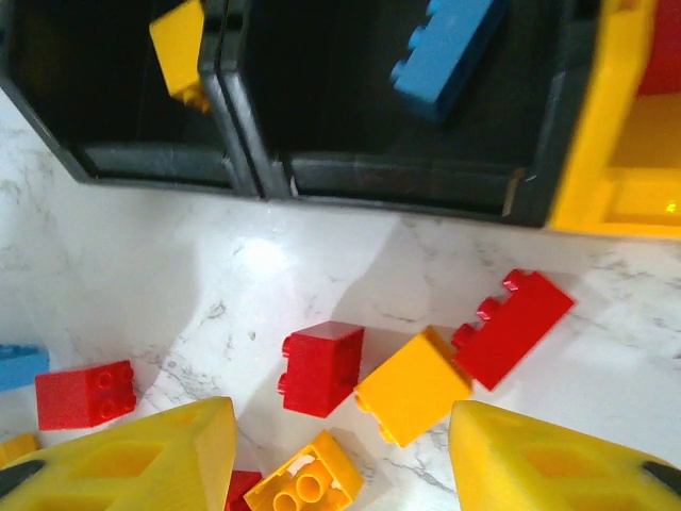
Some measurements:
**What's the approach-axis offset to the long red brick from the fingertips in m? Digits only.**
0.067

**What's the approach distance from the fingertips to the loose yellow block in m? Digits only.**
0.065

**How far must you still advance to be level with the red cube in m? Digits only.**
0.064

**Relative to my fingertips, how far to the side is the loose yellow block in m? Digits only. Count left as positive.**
-0.029

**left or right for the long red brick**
right

